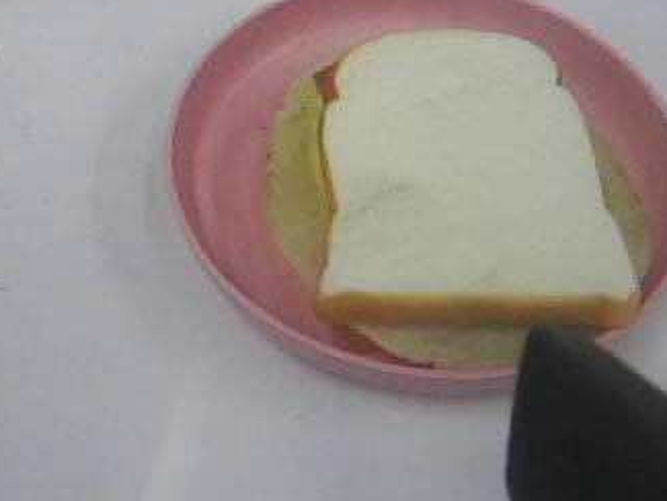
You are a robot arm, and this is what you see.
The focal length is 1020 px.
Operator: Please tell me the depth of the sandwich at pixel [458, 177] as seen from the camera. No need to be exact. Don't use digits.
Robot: thirty-eight centimetres
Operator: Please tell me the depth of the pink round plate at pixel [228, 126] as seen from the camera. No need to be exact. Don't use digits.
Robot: forty-five centimetres
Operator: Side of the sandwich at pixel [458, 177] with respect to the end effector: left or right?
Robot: right
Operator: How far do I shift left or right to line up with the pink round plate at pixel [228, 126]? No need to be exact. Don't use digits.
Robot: right by one centimetre
